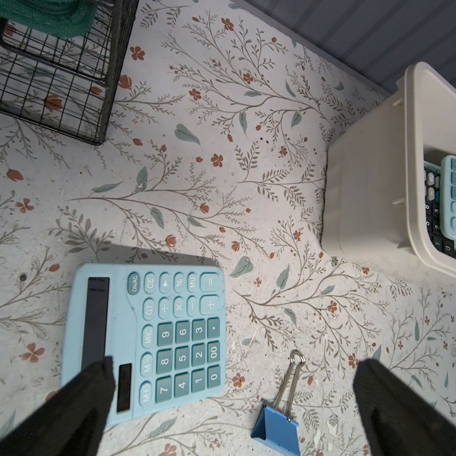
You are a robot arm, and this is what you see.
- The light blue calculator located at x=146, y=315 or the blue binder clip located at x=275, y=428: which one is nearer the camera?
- The light blue calculator.
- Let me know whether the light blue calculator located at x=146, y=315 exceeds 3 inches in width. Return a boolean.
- True
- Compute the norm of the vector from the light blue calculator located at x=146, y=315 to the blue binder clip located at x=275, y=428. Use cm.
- 18.0 centimeters.
